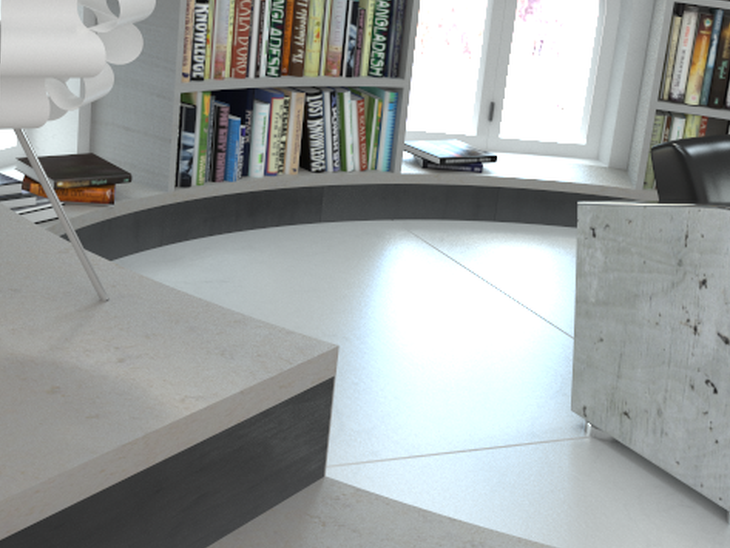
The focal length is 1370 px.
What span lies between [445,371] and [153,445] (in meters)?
2.20

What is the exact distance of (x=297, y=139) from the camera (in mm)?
4653

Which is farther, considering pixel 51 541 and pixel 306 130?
pixel 306 130

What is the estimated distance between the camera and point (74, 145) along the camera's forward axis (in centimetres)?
441

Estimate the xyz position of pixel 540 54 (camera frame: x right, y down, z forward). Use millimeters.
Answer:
(4174, -5199, 32224)

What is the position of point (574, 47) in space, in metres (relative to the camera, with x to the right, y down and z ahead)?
(5.00, -5.41, 32.33)

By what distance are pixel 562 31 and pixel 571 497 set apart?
30.2m

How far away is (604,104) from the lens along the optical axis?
5.45 m

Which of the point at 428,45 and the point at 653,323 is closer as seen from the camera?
the point at 653,323

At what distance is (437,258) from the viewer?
14.8 feet

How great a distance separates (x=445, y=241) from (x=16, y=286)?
10.1 ft

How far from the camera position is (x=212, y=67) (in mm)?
4344

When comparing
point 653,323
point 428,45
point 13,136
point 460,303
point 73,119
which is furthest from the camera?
point 428,45

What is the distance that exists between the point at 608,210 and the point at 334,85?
1.75m

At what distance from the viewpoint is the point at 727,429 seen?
2813 millimetres

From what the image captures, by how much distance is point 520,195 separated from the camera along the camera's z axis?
5049 millimetres

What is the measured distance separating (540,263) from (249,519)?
3.12m

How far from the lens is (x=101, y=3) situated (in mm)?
1579

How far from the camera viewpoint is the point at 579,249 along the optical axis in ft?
10.5

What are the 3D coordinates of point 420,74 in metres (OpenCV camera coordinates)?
(1.30, -4.61, 31.70)

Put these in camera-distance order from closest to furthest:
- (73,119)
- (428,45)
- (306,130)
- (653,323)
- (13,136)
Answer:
(653,323) < (73,119) < (306,130) < (13,136) < (428,45)

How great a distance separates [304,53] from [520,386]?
1599 mm

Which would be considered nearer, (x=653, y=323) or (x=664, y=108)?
(x=653, y=323)
